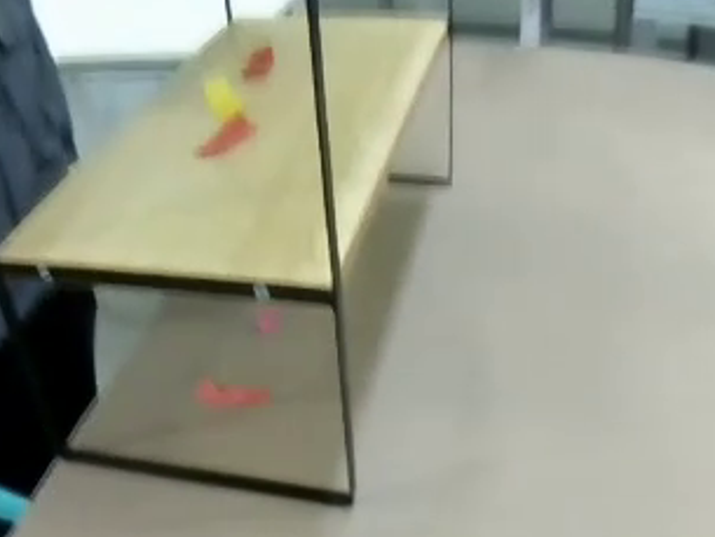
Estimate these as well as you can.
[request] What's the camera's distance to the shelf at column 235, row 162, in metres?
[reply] Approximately 0.519 metres.
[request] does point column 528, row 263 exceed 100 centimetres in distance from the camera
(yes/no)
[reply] no
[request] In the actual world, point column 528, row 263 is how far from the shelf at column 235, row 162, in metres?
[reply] Around 0.290 metres.
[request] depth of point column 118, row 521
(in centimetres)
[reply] I'd say 49.5 centimetres.
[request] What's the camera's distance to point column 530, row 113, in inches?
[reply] The depth is 37.2 inches.
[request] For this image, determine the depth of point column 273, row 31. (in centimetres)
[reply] Looks like 72.1 centimetres.
